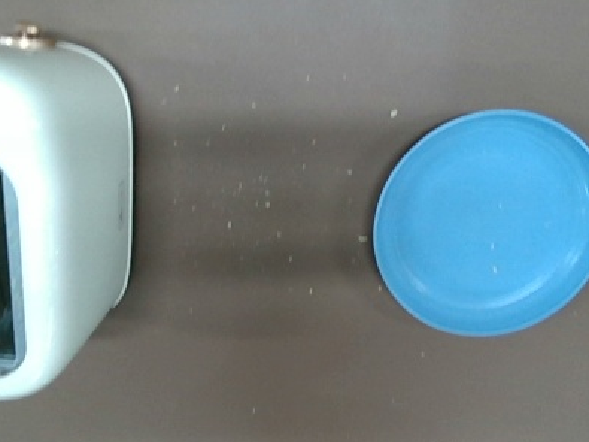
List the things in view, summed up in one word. Kitchenware
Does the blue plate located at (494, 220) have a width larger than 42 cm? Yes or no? no
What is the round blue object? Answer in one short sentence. It is a plate.
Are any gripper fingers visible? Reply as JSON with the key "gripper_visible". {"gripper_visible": false}
